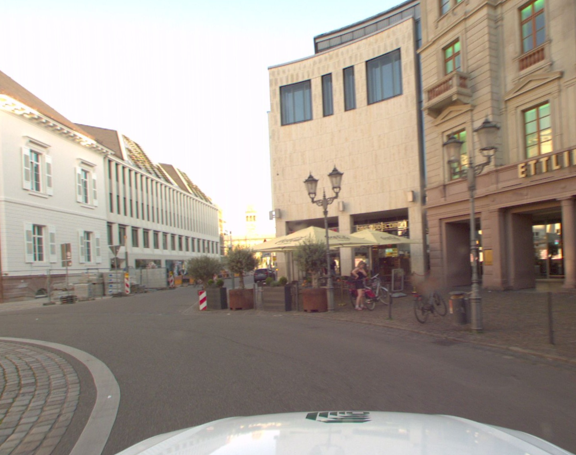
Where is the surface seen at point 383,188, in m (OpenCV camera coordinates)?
(5.41, -2.09, 21.41)

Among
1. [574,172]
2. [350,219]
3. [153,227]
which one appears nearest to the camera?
[574,172]

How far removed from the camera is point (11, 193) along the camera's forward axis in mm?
28209

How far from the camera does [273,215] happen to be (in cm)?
2576

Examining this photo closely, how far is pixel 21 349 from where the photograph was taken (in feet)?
26.9

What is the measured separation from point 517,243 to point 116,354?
48.3 feet

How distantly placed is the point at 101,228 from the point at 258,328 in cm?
3278

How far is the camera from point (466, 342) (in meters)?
7.13

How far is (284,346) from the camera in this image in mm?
7199

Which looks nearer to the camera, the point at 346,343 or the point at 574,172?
the point at 346,343

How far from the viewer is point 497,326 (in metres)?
7.98

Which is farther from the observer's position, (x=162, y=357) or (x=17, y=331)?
(x=17, y=331)

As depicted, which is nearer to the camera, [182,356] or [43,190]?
[182,356]

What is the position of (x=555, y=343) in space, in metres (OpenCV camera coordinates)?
(4.67, 1.99, 6.14)

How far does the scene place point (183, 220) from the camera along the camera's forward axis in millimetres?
59556

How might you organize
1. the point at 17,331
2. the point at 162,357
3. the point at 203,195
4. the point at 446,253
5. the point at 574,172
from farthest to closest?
1. the point at 203,195
2. the point at 446,253
3. the point at 574,172
4. the point at 17,331
5. the point at 162,357

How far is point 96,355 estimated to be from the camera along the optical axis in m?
7.23

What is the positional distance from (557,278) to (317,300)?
509 inches

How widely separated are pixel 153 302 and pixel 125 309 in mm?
3806

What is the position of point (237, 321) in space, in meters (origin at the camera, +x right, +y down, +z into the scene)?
(-1.36, 2.63, 11.01)

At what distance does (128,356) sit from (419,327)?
6.02m

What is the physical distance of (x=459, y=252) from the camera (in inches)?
721

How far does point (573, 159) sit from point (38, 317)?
1986cm
